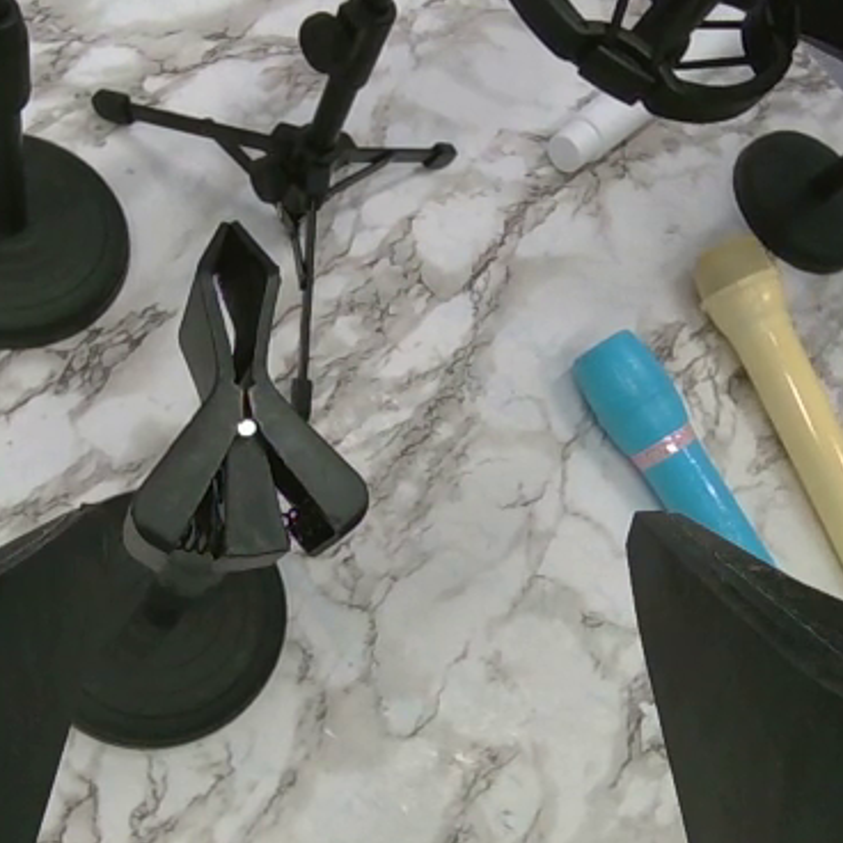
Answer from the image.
Moving the short stand at column 168, row 654 away from the photo's centre by pulling: which side is the puller on, left or right?
left

Is a right pan the correct fix for the short stand at column 168, row 654 being off-centre?
no

